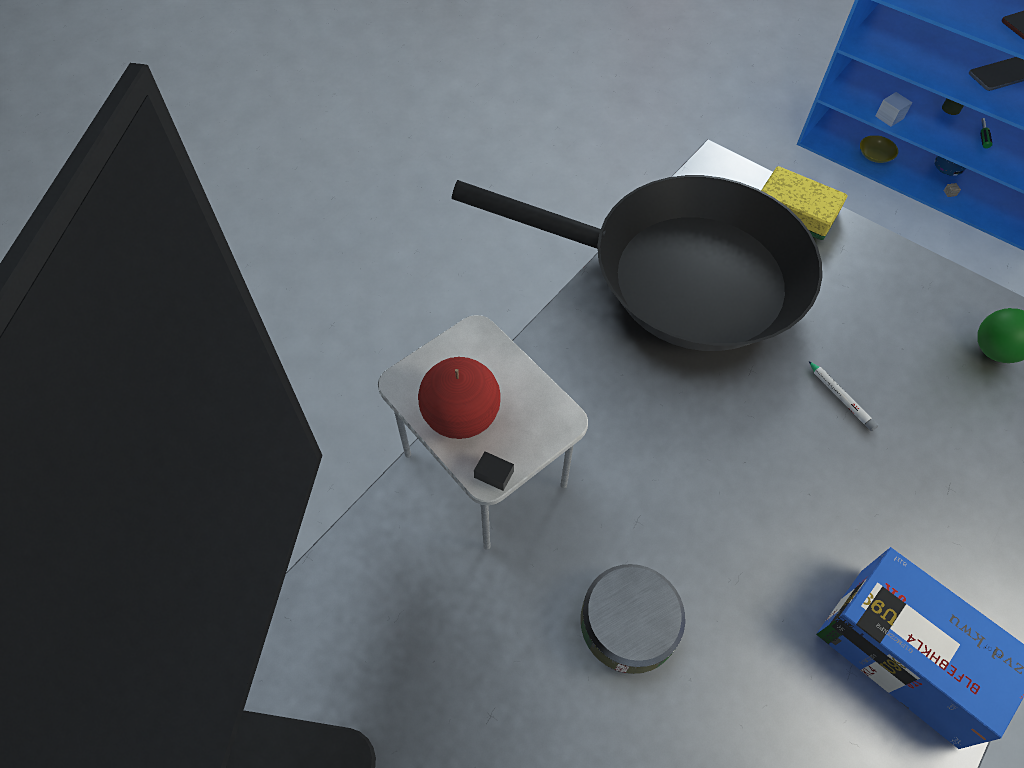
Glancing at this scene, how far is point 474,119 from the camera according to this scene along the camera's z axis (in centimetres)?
204.6

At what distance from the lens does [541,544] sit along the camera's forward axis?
2.330ft

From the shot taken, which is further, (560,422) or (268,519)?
(560,422)

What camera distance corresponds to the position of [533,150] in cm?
198.5

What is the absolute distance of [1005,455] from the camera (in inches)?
29.97

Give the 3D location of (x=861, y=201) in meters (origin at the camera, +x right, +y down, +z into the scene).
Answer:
(0.854, -0.446, 1.899)

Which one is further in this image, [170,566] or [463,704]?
[463,704]

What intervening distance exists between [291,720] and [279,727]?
0.01 m

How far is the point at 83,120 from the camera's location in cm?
203.4

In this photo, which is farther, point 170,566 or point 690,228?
point 690,228

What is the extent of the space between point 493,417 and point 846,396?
39.9 centimetres

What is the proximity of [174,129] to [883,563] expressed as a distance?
599 millimetres

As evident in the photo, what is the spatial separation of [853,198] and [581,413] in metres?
1.57

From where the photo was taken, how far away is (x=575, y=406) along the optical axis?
637 millimetres

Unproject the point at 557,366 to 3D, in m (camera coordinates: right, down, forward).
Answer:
(0.048, -0.018, 0.812)

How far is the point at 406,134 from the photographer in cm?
201.4

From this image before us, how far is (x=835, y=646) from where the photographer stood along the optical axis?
0.66 meters
